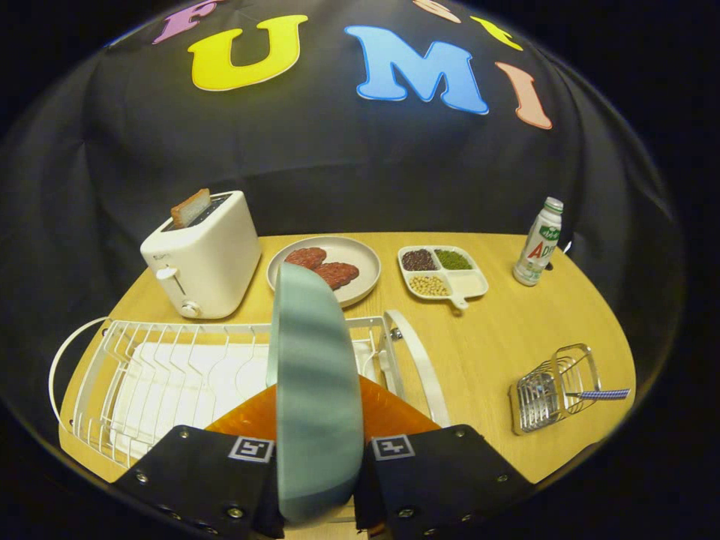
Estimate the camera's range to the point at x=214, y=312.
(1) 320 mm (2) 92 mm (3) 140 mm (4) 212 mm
1
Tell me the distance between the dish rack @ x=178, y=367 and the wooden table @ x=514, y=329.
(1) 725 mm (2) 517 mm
2
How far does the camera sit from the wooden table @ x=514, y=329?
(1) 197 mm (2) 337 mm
2
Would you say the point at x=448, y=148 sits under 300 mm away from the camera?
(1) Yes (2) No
2
